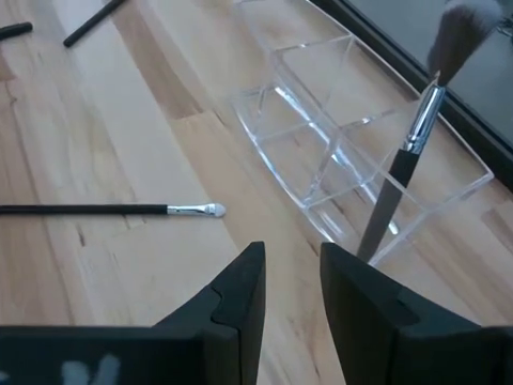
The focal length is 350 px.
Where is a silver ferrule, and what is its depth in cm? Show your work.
Pixel: (431, 103)
Endpoints: (411, 151), (439, 86)
Size in the image = sqrt((439 - 411)^2 + (151 - 86)^2) = 71 px
True size: about 3.1 cm
Depth = focal length * true size / size in the image = 350 * 3.1 / 71 = 15.3 cm
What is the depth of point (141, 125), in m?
0.260
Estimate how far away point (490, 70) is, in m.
2.023
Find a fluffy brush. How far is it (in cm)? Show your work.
Pixel: (470, 17)
Endpoints: (441, 20), (475, 49)
Size in the image = sqrt((475 - 441)^2 + (49 - 20)^2) = 45 px
True size: about 2.1 cm
Depth = focal length * true size / size in the image = 350 * 2.1 / 45 = 16.3 cm
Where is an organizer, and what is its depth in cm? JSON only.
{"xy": [326, 113], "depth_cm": 30.0}
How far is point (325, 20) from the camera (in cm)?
39.0
